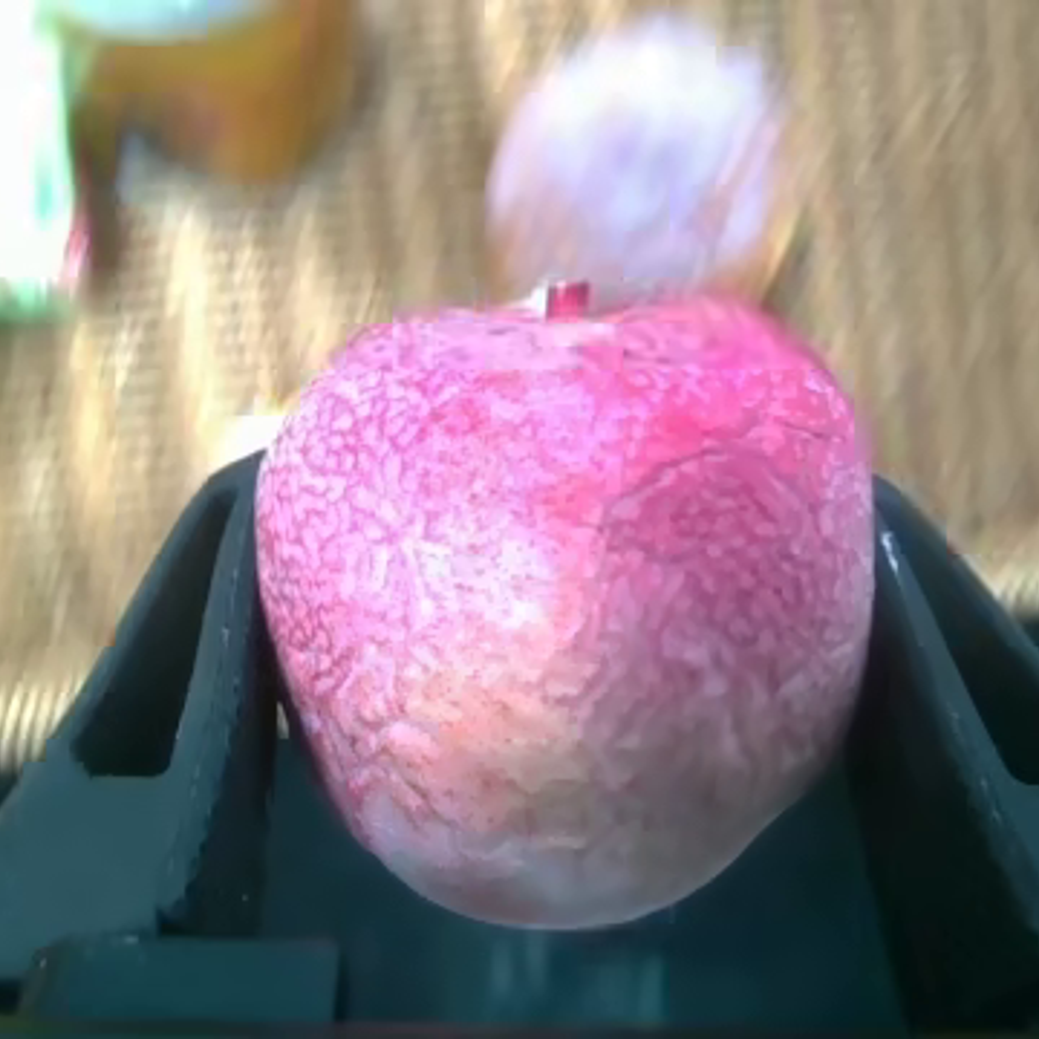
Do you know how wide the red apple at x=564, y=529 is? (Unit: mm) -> ~61mm
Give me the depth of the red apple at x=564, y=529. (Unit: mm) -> ~80mm
